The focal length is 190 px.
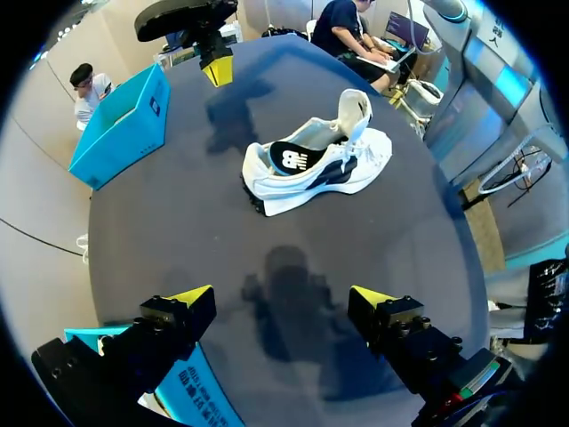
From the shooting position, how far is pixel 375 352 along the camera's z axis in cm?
6.9

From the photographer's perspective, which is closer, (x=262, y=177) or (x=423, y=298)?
(x=262, y=177)

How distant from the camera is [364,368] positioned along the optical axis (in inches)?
8.82

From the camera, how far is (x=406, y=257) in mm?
285

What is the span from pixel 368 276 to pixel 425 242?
0.481 feet

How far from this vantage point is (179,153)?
37.8 cm

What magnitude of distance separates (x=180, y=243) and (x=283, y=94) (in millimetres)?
440

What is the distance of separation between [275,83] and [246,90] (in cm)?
8.7

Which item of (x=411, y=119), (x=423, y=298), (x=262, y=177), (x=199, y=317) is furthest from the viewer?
(x=411, y=119)

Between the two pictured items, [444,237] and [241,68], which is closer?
[444,237]

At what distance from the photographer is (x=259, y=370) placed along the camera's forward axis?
234mm

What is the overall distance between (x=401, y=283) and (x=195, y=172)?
1.496 ft

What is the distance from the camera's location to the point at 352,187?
310 millimetres

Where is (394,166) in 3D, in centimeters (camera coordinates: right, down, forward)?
(24.1, -11.0, 34.5)

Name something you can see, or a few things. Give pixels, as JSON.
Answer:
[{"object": "shoe", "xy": [316, 161]}]

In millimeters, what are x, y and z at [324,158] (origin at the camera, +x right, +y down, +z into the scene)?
(54, -76, 231)

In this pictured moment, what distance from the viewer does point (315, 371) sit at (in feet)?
0.756

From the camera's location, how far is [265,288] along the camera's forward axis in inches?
11.07
